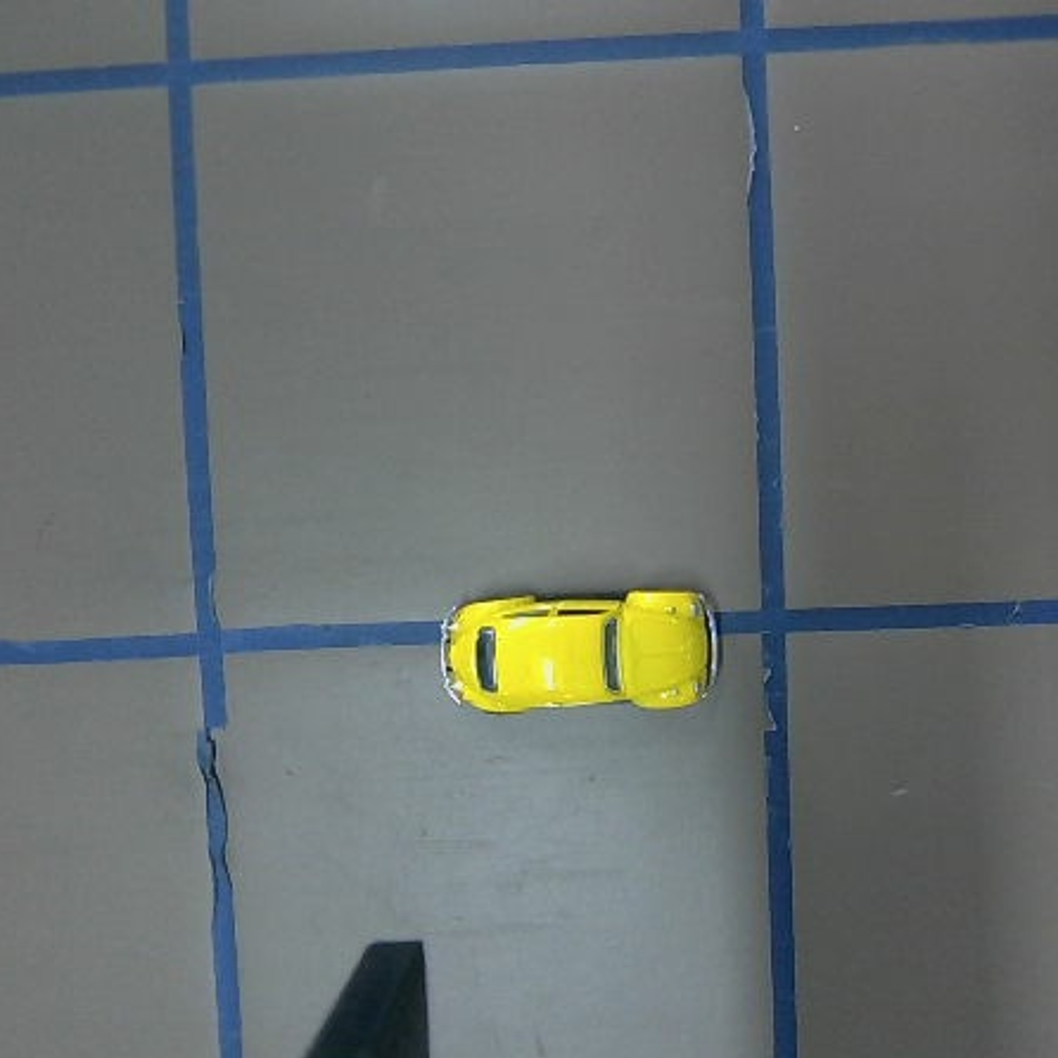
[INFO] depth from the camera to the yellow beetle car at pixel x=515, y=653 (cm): 43.9
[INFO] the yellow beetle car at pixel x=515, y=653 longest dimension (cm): 11.4
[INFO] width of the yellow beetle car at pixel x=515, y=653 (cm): 4.3
